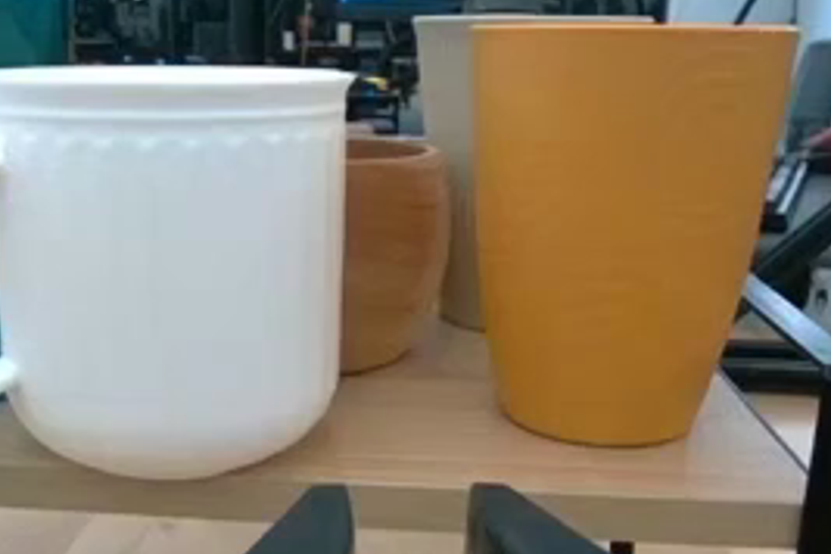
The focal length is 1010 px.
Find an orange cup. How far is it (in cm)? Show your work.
Location: (627, 107)
Opposite edges: (627, 444), (635, 27)
Apparent size = √((635 - 627)² + (444 - 27)²) = 417 px
Physical size ≈ 9.8 cm
Depth = focal length · physical size / apparent size = 1010 · 9.8 / 417 = 23.7 cm
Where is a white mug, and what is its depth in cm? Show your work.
Location: (163, 169)
Opposite edges: (76, 459), (89, 67)
Apparent size = √((89 - 76)² + (459 - 67)²) = 392 px
Physical size ≈ 8.3 cm
Depth = focal length · physical size / apparent size = 1010 · 8.3 / 392 = 21.4 cm
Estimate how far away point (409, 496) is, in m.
0.228
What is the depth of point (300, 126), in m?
0.209
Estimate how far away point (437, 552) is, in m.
0.498
